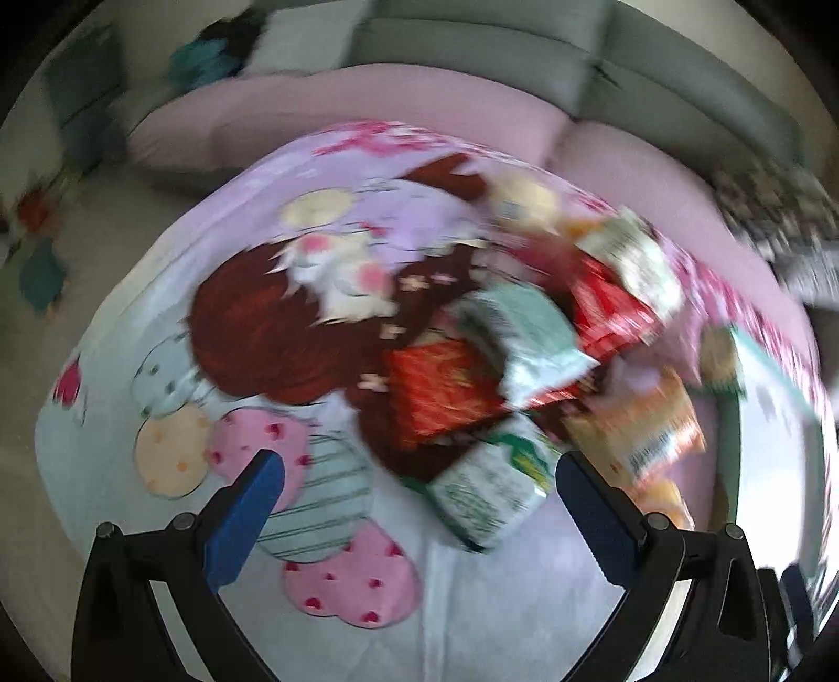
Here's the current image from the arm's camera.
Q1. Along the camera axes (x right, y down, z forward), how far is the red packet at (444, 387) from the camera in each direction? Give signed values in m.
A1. (0.014, 0.014, 0.165)

